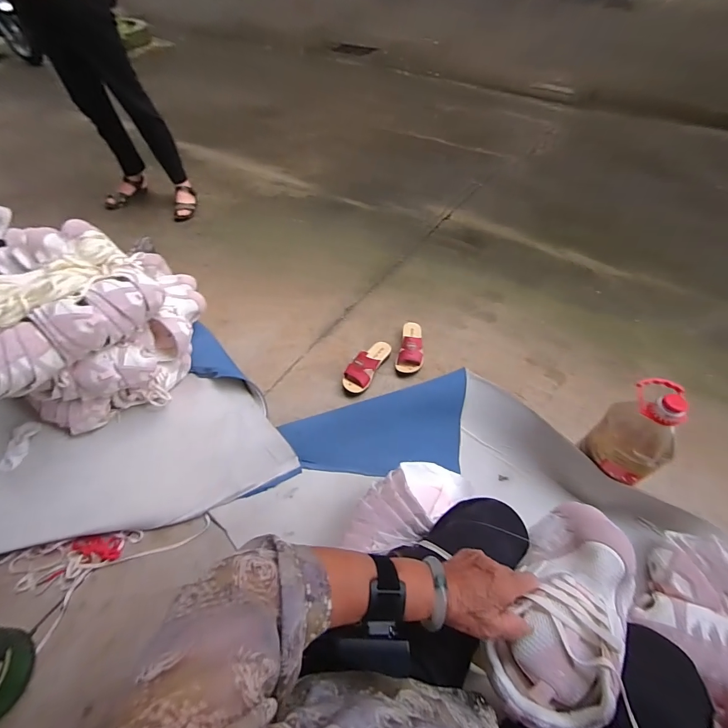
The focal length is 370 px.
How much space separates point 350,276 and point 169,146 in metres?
1.162

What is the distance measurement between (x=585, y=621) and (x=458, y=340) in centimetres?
106.3

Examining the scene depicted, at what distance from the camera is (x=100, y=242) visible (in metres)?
0.941

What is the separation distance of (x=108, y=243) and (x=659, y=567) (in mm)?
1549

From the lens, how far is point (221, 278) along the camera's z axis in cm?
153.9

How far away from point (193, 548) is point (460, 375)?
854mm

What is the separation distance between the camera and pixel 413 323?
1.344 m

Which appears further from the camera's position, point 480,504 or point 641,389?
point 641,389

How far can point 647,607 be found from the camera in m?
0.747

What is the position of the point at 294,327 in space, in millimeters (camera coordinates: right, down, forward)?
(-253, -133, 1354)

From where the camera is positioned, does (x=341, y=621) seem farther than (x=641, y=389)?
No

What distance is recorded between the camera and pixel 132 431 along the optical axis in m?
1.075

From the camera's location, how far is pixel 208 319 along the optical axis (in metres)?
1.322

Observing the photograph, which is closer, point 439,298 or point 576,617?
point 576,617

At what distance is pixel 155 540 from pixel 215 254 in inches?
47.15

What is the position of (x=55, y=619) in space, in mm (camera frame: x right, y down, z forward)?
(-659, 545, 788)

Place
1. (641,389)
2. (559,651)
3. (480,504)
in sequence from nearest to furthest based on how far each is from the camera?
(559,651) → (480,504) → (641,389)

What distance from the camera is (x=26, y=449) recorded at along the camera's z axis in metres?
1.010

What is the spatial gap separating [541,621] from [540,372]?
1.003m

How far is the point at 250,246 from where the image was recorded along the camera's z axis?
1728mm

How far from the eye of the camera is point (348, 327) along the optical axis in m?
1.374

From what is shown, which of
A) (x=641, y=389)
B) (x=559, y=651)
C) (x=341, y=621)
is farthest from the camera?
(x=641, y=389)

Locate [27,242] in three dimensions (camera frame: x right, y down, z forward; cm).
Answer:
(-87.2, -31.6, 96.1)
